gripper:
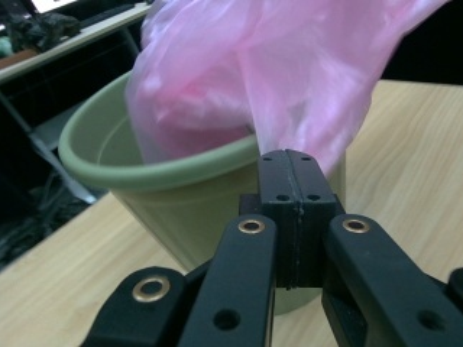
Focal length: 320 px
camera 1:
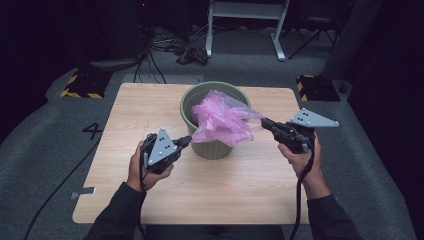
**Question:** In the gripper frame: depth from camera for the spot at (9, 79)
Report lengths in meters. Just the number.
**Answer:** 1.313

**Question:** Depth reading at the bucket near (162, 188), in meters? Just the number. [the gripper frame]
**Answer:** 0.152

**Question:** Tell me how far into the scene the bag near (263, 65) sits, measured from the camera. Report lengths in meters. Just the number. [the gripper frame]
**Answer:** 0.160

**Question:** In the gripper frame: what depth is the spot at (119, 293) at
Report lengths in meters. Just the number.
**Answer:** 0.060

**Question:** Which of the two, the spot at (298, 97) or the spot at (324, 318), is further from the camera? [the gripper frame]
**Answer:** spot at (324, 318)

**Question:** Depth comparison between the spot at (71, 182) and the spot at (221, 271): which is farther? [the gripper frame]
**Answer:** spot at (71, 182)

